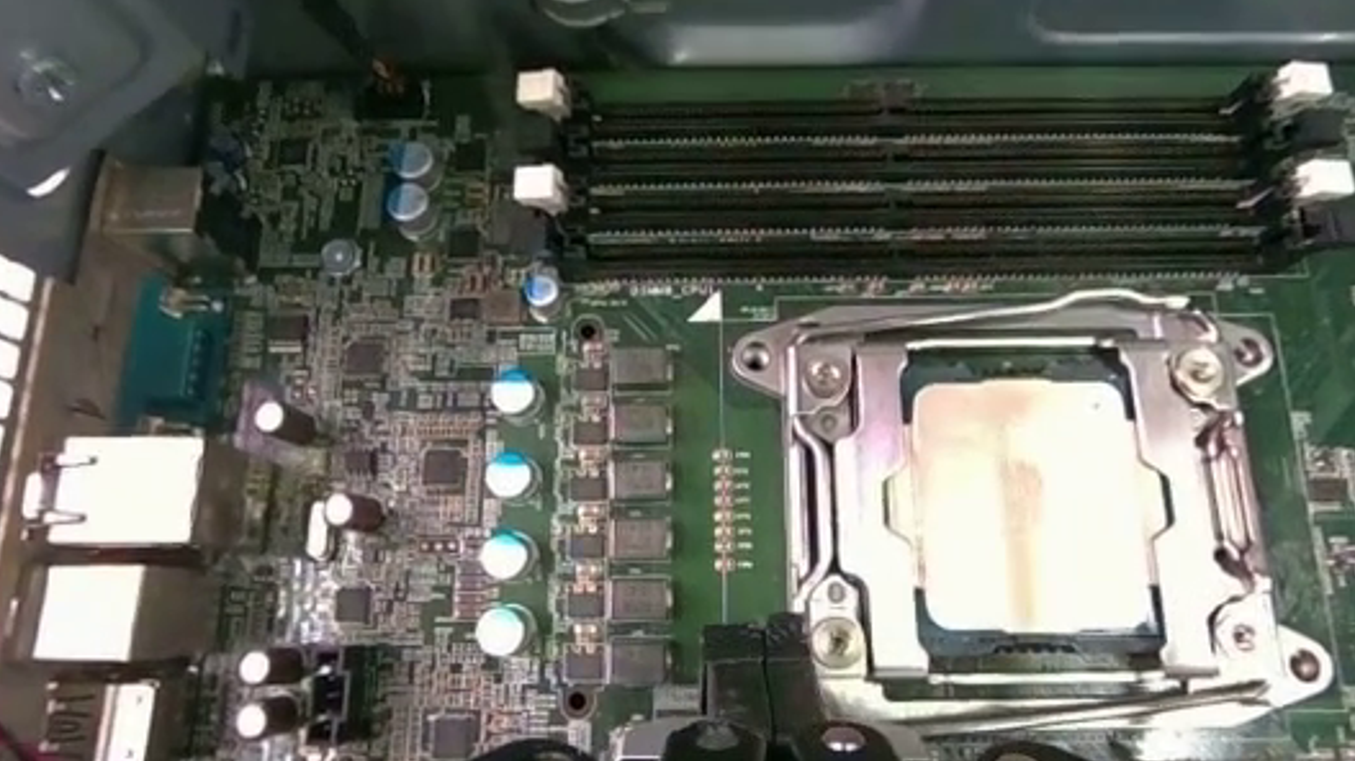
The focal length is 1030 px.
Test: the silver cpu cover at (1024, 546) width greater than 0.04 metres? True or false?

true

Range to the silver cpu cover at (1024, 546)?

The camera is 17.5 centimetres from the silver cpu cover at (1024, 546).

